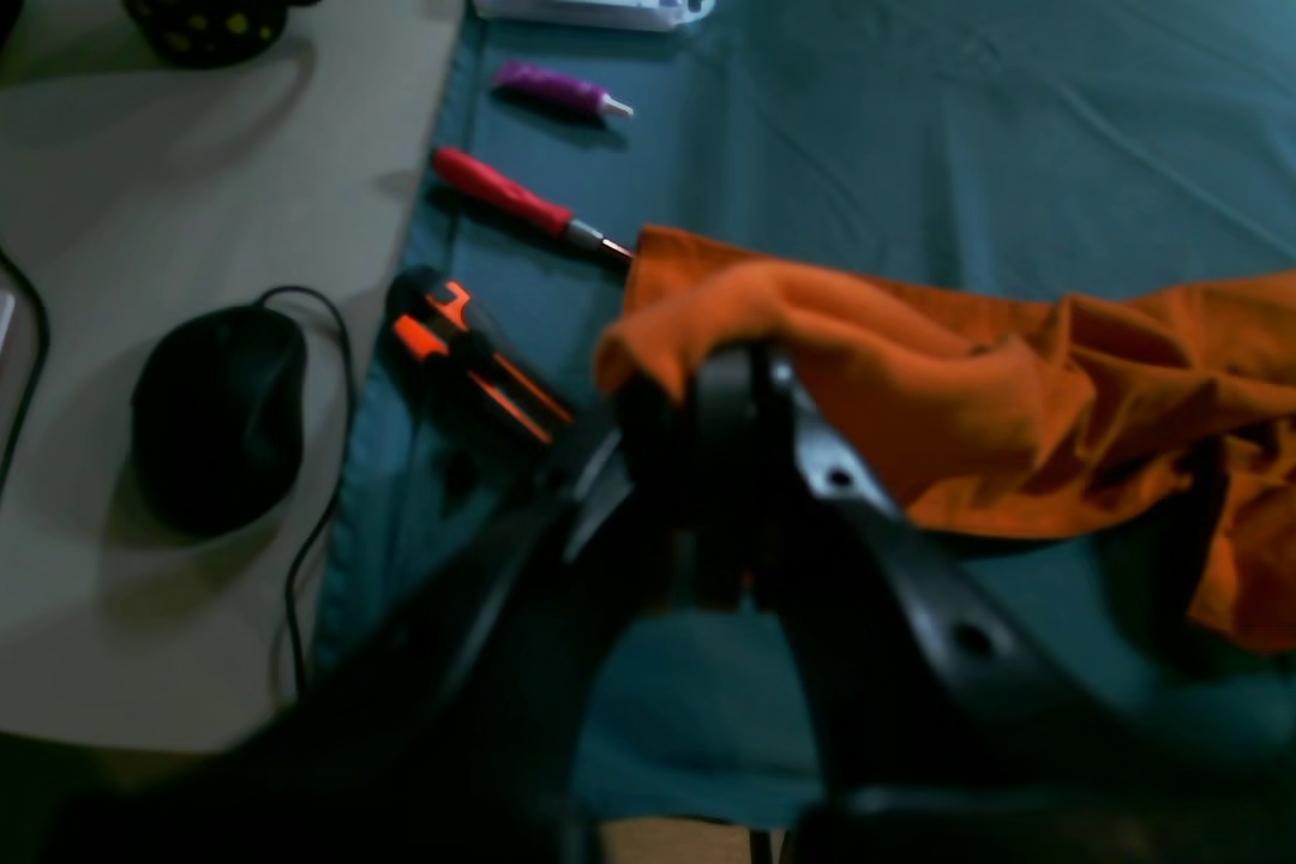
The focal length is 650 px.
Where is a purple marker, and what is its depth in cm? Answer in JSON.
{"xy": [527, 79], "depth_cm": 38.0}
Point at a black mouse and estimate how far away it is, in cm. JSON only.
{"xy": [217, 442], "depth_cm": 27.1}
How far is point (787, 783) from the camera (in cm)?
26.5
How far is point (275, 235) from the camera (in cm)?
34.7
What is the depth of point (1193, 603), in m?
0.28
